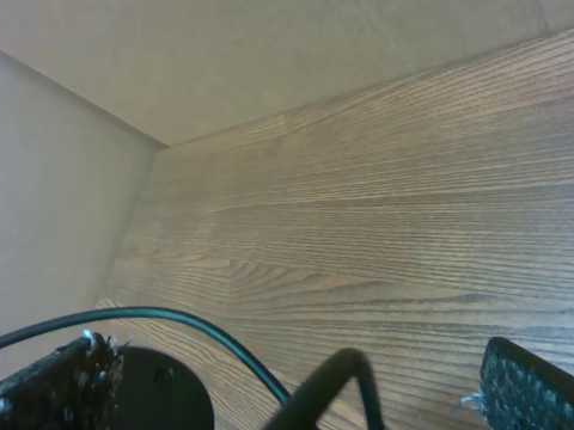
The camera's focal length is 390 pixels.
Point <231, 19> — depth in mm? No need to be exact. 476mm
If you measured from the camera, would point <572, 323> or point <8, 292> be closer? point <572, 323>
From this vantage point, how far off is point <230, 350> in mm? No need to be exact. 510mm
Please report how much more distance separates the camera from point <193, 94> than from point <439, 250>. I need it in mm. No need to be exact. 329mm
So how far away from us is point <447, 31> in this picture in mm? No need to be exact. 393mm
